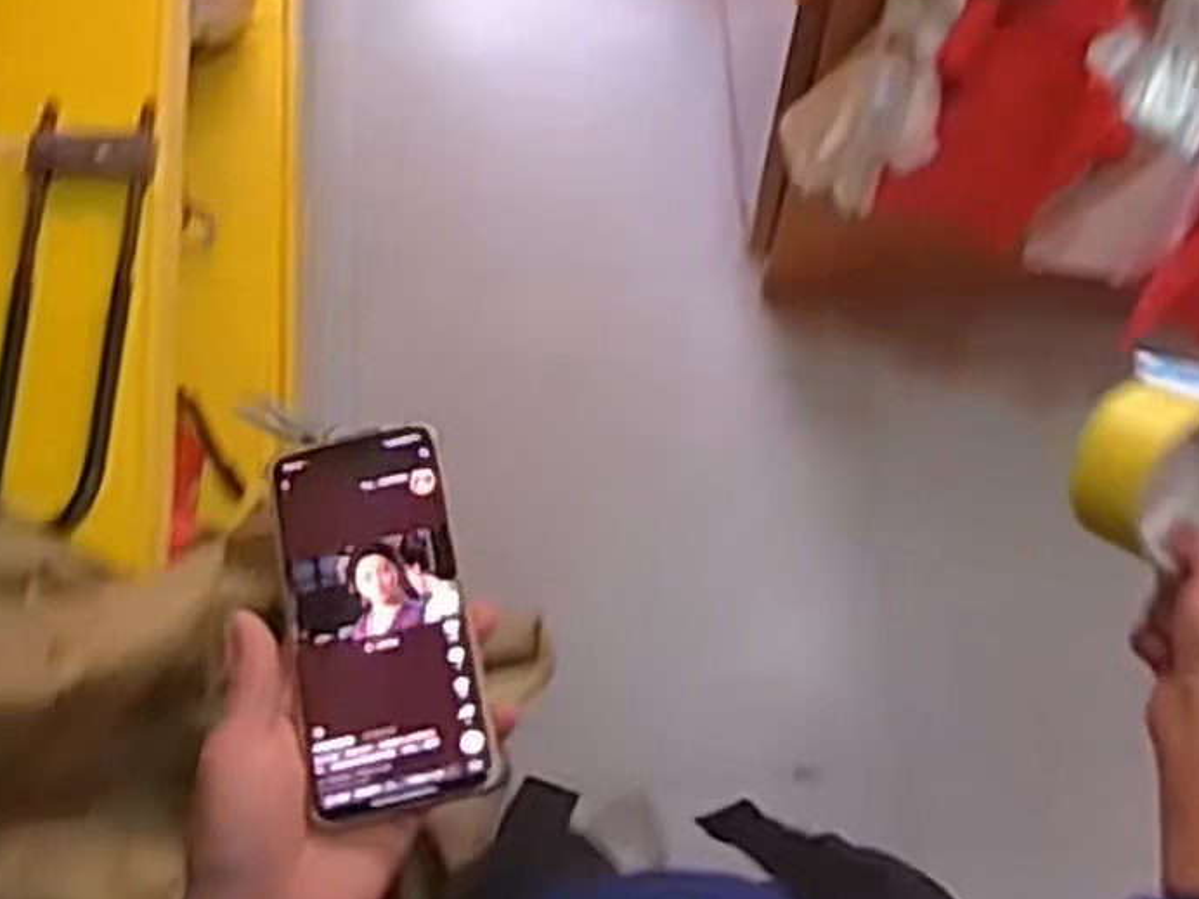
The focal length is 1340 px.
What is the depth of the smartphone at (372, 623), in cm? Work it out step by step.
Edge pixels: (357, 433), (410, 811)
True size across the view ≈ 15.5 cm
Apparent size = √((410 − 357)² + (811 − 433)²) = 382 px
Distance = focal length × true size / apparent size = 1340 × 15.5 / 382 = 54.4 cm
